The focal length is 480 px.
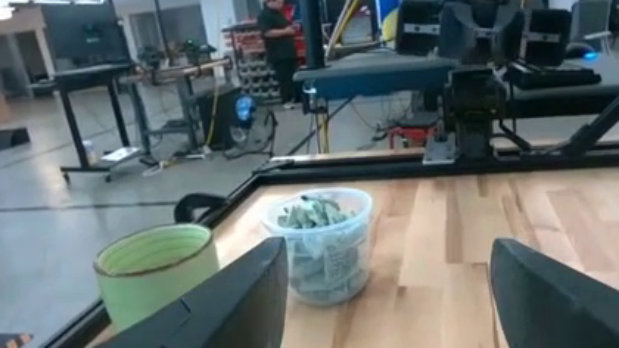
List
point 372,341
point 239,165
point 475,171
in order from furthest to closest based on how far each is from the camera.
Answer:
1. point 239,165
2. point 475,171
3. point 372,341

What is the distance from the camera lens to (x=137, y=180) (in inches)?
127.22

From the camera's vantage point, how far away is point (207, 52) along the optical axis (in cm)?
381.8

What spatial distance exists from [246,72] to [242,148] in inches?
22.18

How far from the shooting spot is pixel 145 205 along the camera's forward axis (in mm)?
2812

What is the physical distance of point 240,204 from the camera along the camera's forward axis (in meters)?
0.593

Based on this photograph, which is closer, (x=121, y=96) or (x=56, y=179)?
(x=56, y=179)

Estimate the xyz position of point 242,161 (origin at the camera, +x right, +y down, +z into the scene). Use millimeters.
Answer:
(-442, -83, 3243)

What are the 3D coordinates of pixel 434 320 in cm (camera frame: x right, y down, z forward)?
(8.8, 10.4, 33.0)

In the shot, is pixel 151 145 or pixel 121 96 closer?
pixel 151 145

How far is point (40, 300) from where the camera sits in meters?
2.057

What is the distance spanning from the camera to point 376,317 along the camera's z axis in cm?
34.5

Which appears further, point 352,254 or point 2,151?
point 2,151

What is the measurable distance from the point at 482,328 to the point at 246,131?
3.451 metres

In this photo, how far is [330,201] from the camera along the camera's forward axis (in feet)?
1.296

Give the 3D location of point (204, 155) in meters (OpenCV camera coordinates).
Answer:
(-0.742, -0.131, 3.467)

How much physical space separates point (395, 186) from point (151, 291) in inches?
11.79

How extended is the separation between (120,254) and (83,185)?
327.3 centimetres

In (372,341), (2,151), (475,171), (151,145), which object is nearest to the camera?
(372,341)

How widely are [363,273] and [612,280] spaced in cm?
18.6

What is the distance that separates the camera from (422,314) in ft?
1.107

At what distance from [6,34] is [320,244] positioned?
4.800m

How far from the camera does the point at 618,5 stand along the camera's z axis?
122.27 inches
